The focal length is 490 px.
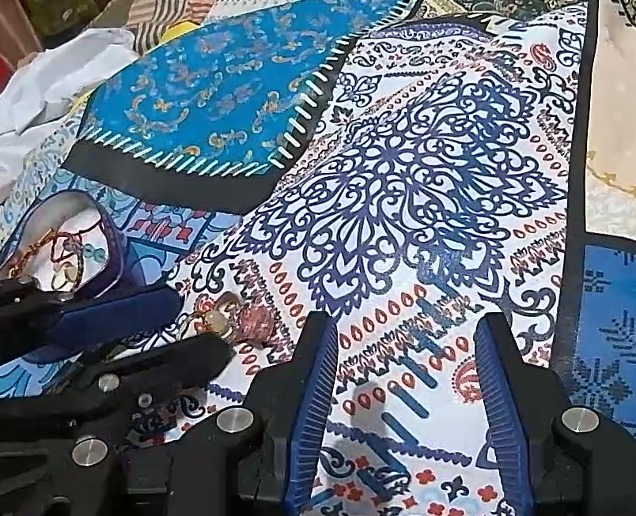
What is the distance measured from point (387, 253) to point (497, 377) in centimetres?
8.3

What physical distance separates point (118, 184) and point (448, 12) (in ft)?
0.978

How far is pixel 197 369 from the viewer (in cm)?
16.6

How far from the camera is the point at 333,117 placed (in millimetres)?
291

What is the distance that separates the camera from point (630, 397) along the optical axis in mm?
119

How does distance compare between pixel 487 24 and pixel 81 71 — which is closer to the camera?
pixel 487 24

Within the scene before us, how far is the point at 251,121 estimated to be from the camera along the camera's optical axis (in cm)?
31.0

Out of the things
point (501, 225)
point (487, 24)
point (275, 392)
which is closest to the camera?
point (275, 392)

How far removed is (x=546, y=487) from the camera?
0.211ft

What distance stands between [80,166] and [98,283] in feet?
0.484

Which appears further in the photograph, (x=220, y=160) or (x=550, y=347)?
(x=220, y=160)

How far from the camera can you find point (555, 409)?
0.261 feet

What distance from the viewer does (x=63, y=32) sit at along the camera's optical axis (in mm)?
1496

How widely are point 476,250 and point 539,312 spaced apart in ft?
0.102

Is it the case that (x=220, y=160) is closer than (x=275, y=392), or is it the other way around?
(x=275, y=392)

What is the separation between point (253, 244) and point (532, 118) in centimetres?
13.3

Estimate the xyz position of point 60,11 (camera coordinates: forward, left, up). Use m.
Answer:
(1.411, 0.963, 0.830)

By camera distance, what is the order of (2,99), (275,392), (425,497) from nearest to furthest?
(275,392) → (425,497) → (2,99)

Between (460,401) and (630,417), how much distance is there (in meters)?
0.052

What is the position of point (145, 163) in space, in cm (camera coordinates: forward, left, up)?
(32.4, 12.2, 6.3)

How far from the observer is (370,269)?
171 millimetres

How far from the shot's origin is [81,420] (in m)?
0.121

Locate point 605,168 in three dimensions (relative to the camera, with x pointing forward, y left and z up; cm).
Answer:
(18.0, -12.2, 3.7)
